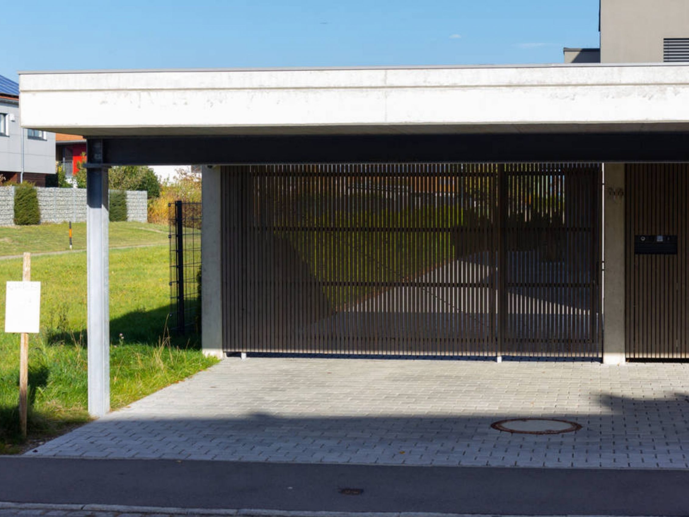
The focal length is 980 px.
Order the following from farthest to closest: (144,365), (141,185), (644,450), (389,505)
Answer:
(141,185) → (144,365) → (644,450) → (389,505)

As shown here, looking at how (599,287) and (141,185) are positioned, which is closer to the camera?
(599,287)

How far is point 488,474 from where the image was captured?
24.3ft

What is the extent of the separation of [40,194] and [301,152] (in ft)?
122

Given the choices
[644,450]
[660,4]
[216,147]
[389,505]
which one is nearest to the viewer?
[389,505]

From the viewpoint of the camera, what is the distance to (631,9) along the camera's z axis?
2092cm

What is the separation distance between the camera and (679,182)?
12.7 metres

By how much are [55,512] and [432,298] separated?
7.43 metres

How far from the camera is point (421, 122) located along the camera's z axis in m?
8.72

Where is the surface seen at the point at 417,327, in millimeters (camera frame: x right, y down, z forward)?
(988, 945, 13312)

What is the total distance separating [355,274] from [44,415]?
200 inches

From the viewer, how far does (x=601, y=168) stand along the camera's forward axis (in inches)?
500

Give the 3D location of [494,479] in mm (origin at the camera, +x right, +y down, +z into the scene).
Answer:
(1110, 1638, 7242)

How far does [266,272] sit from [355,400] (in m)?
3.38

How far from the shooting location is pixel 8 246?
35.5m

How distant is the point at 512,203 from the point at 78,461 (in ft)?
23.1

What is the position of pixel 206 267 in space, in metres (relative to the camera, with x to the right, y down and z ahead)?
(-1.94, 0.12, 13.71)

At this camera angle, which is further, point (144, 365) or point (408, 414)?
point (144, 365)

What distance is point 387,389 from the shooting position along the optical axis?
11469mm

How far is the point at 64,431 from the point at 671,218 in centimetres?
802

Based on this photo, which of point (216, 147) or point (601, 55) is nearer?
point (216, 147)

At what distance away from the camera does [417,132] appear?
30.9 feet

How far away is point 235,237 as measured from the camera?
44.8 ft
